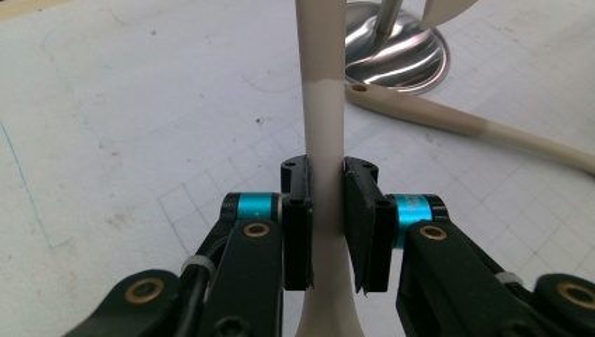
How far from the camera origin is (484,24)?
1.131ft

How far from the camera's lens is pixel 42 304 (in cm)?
18.1

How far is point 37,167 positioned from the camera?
0.224m

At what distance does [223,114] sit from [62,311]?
0.562ft

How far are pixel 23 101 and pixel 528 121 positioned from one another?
17.40 inches

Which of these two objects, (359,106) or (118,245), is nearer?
(118,245)

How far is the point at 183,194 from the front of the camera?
0.221m

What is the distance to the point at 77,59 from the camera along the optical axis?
280 mm

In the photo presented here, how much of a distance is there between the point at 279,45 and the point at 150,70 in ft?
0.409

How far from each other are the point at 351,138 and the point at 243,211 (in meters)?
0.184

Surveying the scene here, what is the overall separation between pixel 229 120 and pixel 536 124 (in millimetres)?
276

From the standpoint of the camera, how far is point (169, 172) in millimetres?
229

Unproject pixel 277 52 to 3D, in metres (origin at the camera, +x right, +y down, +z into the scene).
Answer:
(-0.020, -0.114, 0.300)

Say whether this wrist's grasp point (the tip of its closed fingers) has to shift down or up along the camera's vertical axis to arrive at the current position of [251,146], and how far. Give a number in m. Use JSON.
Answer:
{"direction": "up", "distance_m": 0.025}

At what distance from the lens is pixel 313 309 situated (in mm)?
118

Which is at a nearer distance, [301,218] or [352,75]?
[301,218]

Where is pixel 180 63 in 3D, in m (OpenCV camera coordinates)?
(-0.111, -0.098, 0.285)

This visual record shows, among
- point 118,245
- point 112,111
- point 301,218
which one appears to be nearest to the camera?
point 301,218

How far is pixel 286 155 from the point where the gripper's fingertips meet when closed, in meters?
0.132

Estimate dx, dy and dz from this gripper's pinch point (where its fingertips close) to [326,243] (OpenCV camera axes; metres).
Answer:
(0.000, 0.019, -0.008)

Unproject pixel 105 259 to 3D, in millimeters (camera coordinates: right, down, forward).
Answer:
(-124, 59, 196)

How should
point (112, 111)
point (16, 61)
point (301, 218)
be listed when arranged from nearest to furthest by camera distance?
1. point (301, 218)
2. point (112, 111)
3. point (16, 61)

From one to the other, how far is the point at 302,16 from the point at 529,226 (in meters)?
0.234

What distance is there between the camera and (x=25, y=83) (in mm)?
262

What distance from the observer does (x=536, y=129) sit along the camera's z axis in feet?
0.894

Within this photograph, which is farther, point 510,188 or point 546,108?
point 546,108

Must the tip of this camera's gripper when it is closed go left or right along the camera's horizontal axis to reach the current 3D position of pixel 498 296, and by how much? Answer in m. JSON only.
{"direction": "right", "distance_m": 0.025}
